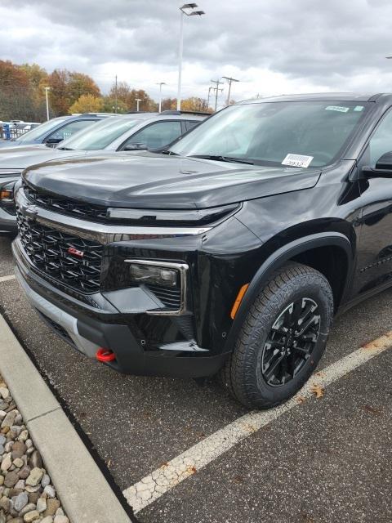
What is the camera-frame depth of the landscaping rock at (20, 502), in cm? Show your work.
Opposite edges: (19, 493), (19, 512)
Real size across the line of sight ≈ 8.7 cm
Size in pixels = 512 - 493 = 19 px
Focal length ≈ 400 px
Depth = focal length * real size / size in pixels = 400 * 8.7 / 19 = 183.2 cm
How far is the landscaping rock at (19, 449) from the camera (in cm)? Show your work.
Opposite edges: (19, 441), (19, 457)
Real size across the line of sight ≈ 8.4 cm
Size in pixels = 457 - 441 = 16 px
Depth = focal length * real size / size in pixels = 400 * 8.4 / 16 = 210.0 cm
